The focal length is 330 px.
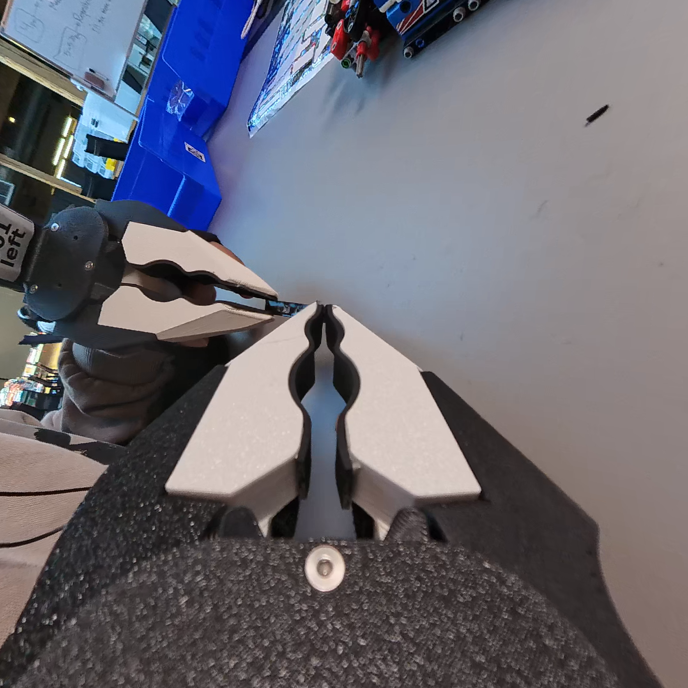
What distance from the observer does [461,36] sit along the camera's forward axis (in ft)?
0.558

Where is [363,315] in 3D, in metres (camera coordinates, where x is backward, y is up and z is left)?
(-0.176, 0.015, -0.010)

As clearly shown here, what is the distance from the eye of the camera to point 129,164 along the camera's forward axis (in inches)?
22.48

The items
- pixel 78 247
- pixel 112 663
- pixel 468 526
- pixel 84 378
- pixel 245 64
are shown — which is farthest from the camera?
pixel 245 64

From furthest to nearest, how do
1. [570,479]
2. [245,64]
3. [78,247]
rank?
[245,64], [78,247], [570,479]

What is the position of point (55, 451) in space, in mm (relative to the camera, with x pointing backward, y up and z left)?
(-236, -79, 214)

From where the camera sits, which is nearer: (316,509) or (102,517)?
(102,517)

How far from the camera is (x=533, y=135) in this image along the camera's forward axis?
0.425 feet

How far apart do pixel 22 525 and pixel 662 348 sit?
306mm

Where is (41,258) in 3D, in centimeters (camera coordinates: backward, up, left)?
(-19.4, 5.3, 18.7)

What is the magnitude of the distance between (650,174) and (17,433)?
0.403 meters

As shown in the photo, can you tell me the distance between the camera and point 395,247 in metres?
0.170

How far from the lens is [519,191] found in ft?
0.421

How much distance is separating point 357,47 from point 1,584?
0.362 meters

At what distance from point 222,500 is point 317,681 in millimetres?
32

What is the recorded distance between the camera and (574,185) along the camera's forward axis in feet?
0.377

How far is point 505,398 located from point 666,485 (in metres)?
0.041

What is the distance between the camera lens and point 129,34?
7.149ft

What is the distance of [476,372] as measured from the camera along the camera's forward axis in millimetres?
124

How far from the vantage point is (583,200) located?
0.111 m

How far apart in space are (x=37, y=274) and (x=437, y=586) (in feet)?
0.851

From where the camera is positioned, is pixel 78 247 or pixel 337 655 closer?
pixel 337 655

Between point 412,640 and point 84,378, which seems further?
point 84,378
